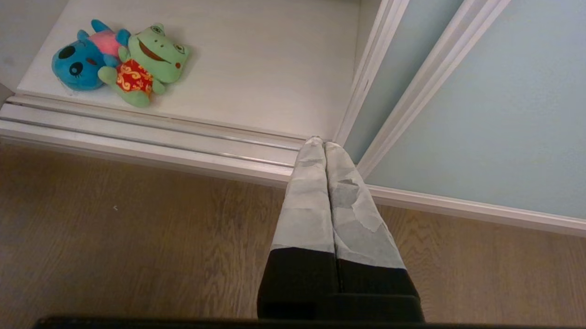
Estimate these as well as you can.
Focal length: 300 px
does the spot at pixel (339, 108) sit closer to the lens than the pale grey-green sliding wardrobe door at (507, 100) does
No
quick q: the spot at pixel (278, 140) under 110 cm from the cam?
Yes
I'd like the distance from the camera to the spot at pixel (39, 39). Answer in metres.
Seen from the camera, the spot at pixel (39, 39) lies at a depth of 0.756 m.
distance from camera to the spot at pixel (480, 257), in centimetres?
In this image, the depth of the spot at pixel (480, 257) is roughly 74.0 cm.
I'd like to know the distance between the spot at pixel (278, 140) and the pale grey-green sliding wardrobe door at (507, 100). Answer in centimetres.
The spot at pixel (278, 140) and the pale grey-green sliding wardrobe door at (507, 100) are 48.2 cm apart.
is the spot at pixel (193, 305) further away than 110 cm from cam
No
